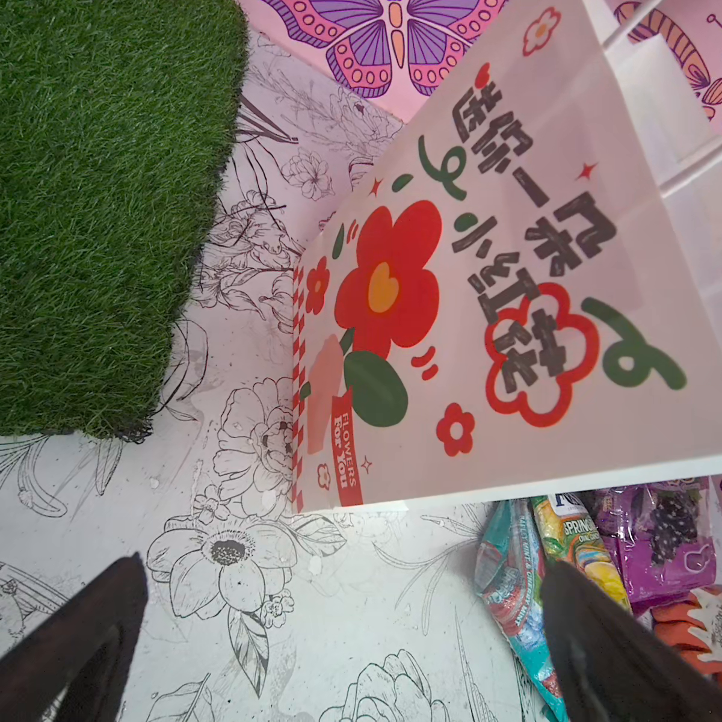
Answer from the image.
Prompt: Can you tell me how I should move the hand, sideways, vertically and forward or back, to get to the white paper bag at (529,344)? Answer in a sentence.
Response: Relative to the jaws and in their own frame, the white paper bag at (529,344) is 7.2 centimetres to the right, 2.1 centimetres up and 7.8 centimetres forward.

